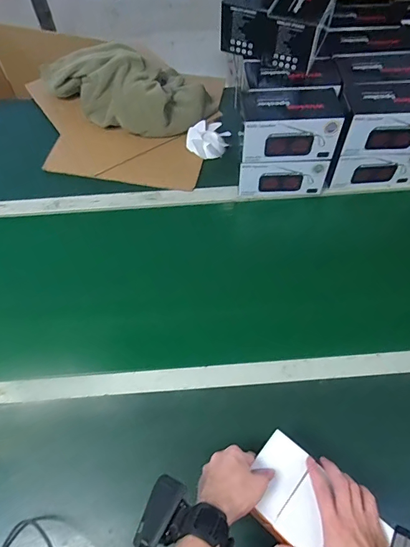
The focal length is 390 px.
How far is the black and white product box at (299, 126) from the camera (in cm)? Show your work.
Opposite edges: (242, 116), (345, 116)
Physical size ≈ 22.0 cm
Size in pixels = 345 - 242 = 103 px
Depth = focal length × physical size / size in pixels = 390 × 22.0 / 103 = 83.3 cm
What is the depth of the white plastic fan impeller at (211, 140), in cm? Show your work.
Opposite edges: (186, 136), (230, 136)
Physical size ≈ 11.3 cm
Size in pixels = 230 - 186 = 44 px
Depth = focal length × physical size / size in pixels = 390 × 11.3 / 44 = 100.2 cm
